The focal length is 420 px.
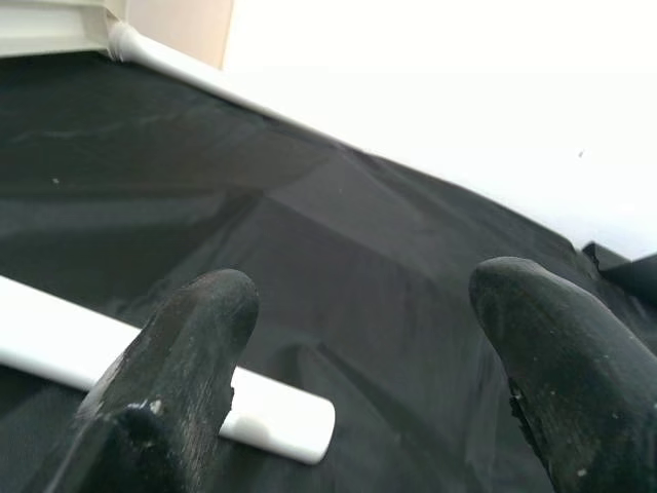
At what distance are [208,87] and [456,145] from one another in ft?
1.096

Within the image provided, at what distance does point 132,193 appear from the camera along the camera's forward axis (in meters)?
0.295

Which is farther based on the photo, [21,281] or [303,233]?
[303,233]

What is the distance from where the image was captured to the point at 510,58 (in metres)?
0.511

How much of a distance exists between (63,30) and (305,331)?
18.13 inches

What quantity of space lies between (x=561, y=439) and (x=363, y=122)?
0.550 metres

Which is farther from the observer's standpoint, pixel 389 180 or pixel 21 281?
pixel 389 180

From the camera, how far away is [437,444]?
7.67 inches

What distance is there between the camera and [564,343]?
0.066 meters

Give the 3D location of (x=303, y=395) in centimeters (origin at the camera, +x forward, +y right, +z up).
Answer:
(18.1, -1.1, -6.8)

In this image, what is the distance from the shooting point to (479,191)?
56.8 cm

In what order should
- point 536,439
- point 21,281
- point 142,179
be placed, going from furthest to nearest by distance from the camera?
1. point 142,179
2. point 21,281
3. point 536,439

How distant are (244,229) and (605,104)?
0.473 meters

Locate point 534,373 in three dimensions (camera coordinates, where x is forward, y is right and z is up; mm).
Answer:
(73, 37, -24)

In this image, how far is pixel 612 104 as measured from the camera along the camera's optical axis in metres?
0.502

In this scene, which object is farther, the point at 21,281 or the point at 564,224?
the point at 564,224

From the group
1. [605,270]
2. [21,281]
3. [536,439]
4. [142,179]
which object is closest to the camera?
[536,439]

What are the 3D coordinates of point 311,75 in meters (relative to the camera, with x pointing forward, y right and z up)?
(0.581, -0.024, 0.230)

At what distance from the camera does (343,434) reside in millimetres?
180

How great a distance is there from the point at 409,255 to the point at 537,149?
0.992 ft

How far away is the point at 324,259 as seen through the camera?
11.92 inches

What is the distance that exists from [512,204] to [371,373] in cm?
42.9

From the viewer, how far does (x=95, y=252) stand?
227 millimetres
